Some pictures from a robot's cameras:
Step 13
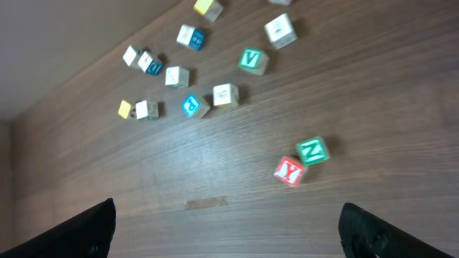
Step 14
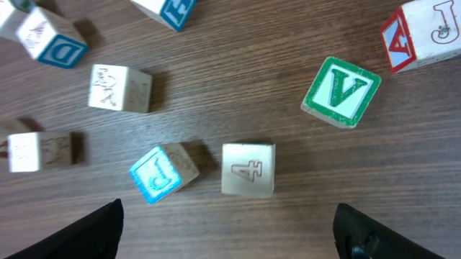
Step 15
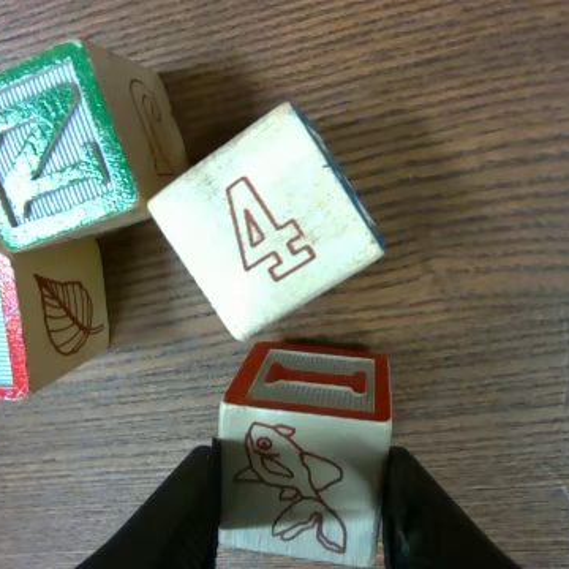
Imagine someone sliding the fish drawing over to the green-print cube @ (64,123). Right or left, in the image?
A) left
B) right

A

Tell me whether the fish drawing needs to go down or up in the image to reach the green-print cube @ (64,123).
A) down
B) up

B

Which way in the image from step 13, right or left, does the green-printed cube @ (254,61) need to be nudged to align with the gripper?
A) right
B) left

B

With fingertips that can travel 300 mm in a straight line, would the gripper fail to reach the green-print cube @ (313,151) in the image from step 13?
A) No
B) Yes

A

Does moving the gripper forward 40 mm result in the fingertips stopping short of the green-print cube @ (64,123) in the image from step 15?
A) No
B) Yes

A

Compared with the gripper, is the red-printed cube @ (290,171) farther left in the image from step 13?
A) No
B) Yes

A

